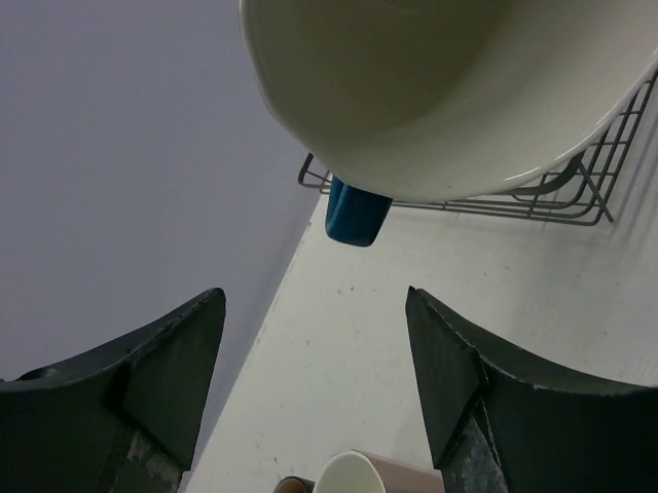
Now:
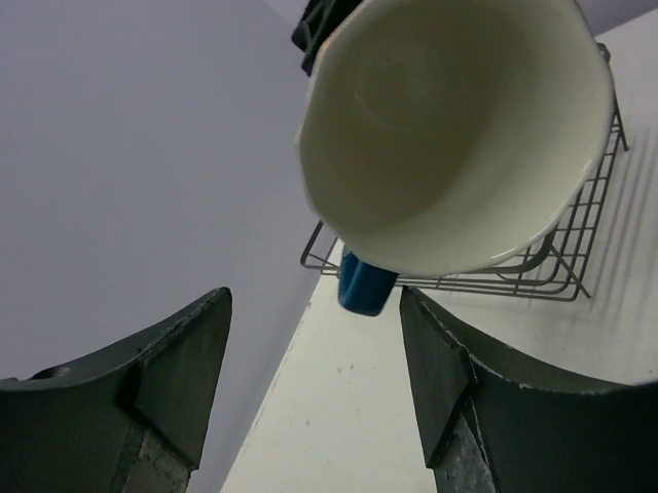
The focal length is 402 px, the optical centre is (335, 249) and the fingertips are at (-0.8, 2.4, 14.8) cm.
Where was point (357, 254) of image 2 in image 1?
[338, 176]
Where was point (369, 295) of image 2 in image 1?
[358, 223]
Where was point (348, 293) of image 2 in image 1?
[331, 221]
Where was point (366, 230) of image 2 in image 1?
[346, 141]
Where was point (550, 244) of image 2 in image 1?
[579, 162]
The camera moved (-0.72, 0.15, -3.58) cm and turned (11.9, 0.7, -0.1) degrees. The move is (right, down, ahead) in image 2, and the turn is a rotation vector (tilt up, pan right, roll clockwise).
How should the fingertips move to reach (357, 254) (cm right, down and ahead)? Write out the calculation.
In image 1: (338, 176)
Lens distortion: small
Without the rotation = (338, 176) rotated by (-11.9, -0.7, 0.1) degrees = (333, 260)
Disparity in x = 333 − 357 = -24 px
Pixels from centre = 333 − 335 = -2 px
Depth = (focal length × move right − pixels from centre × move ahead) ÷ disparity = (402 × (-0.72) − (-2) × (-3.58)) ÷ (-24) = (-289.44 − 7.16) ÷ (-24) = -296.6 ÷ (-24) = 12.4 cm
Right of the camera = (x − centre x) × depth ÷ focal length = (357 − 335) × 12.4 ÷ 402 = 0.7 cm
Down from the camera = (y − centre y) × depth ÷ focal length = (254 − 249) × 12.4 ÷ 402 = 0.2 cm
From the fingertips = (right, down, depth) − fingertips = (0.7, 0.2, 12.4) − (-0.8, 2.4, 14.8) = (1.5, -2.2, -2.4) cm
Would the fingertips close on that exact spot? no
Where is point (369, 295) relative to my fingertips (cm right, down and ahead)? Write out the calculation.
In image 1: (358, 223)
Lens distortion: small
Without the rotation = (358, 223) rotated by (-11.9, -0.7, 0.1) degrees = (353, 307)
Disparity in x = 353 − 369 = -16 px
Pixels from centre = 353 − 335 = 18 px
Depth = (focal length × move right − pixels from centre × move ahead) ÷ disparity = (402 × (-0.72) − 18 × (-3.58)) ÷ (-16) = (-289.44 − (-64.44)) ÷ (-16) = -225 ÷ (-16) = 14.1 cm
Right of the camera = (x − centre x) × depth ÷ focal length = (369 − 335) × 14.1 ÷ 402 = 1.2 cm
Down from the camera = (y − centre y) × depth ÷ focal length = (295 − 249) × 14.1 ÷ 402 = 1.6 cm
From the fingertips = (right, down, depth) − fingertips = (1.2, 1.6, 14.1) − (-0.8, 2.4, 14.8) = (2.0, -0.8, -0.7) cm
Would the fingertips close on that exact spot? maybe
